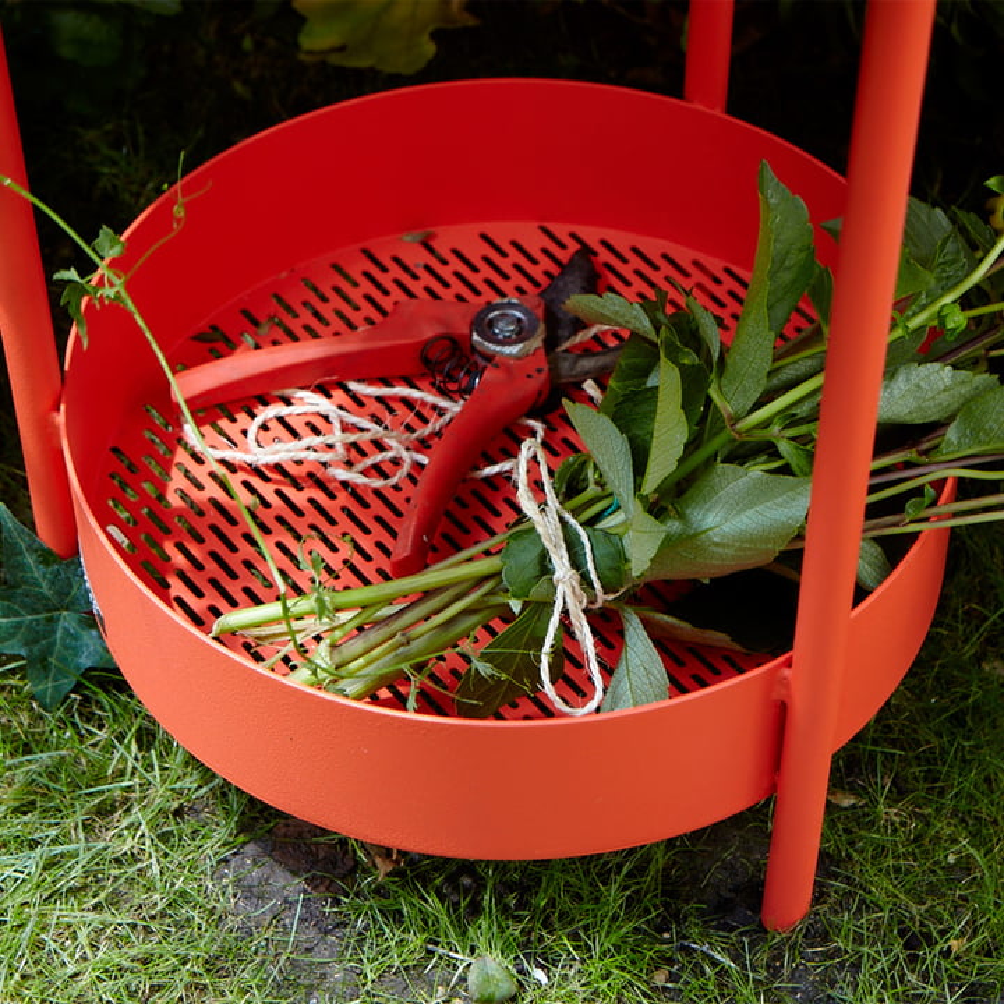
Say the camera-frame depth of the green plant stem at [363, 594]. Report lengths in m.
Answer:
1.083 m
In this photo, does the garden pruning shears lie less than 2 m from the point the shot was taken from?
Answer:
yes
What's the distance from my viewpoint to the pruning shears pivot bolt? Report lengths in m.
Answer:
1.192 m
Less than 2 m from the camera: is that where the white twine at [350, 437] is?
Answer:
yes
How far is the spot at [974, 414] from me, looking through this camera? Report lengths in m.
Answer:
1.039 m
